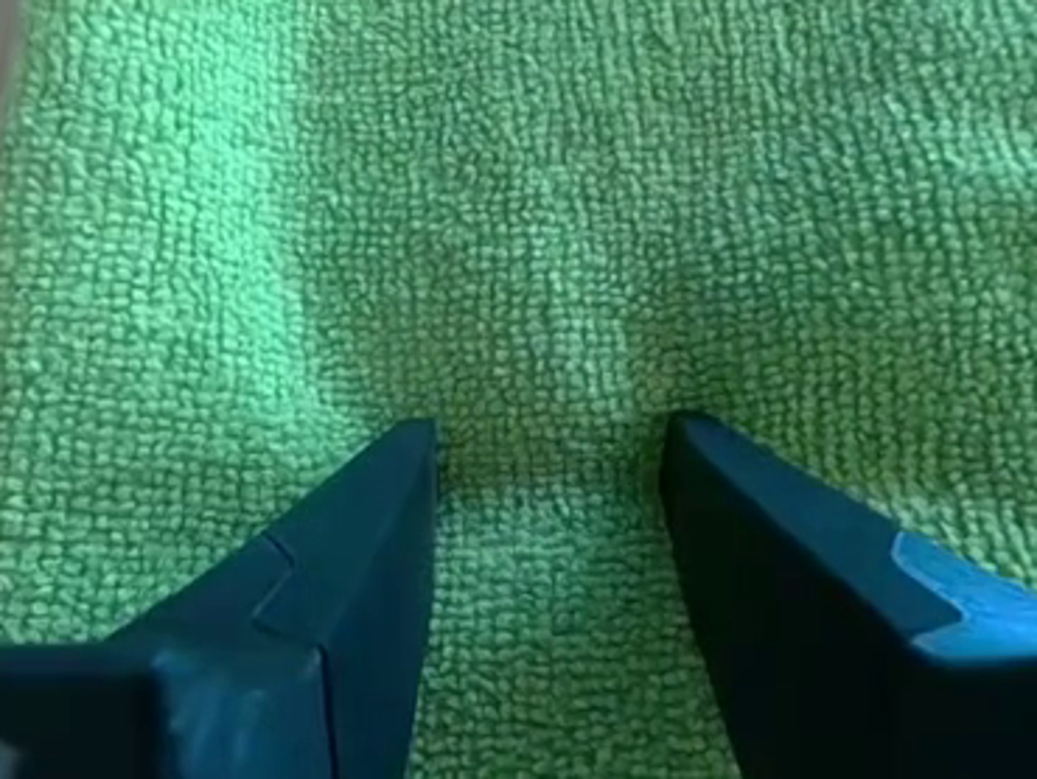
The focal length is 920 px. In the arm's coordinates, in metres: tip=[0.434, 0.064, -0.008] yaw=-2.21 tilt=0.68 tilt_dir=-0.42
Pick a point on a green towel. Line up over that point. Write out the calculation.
Green towel: at (632, 158)
Spot straight below the gripper: (561, 455)
Offset right in the picture ≈ 0.009 m
Offset up in the picture ≈ 0.037 m
Picture right, in the arm's axes = (cos(yaw), sin(yaw)) = (cos(-2.21), sin(-2.21)) = (-0.597, -0.803)
Picture up, in the arm's axes = (-sin(yaw), cos(yaw)) = (0.803, -0.597)
Move = offset right × picture right + offset up × picture up = 0.009 × (-0.597, -0.803) + 0.037 × (0.803, -0.597) = (0.024, -0.029) m
Target = tip + move = (0.434, 0.064) + (0.024, -0.029) = (0.458, 0.035) m
Length of the move = √(0.024² + (-0.029)²) = 0.038 m
Already lined up (within 0.02 m)? 0.038 ≥ 0.02, so no
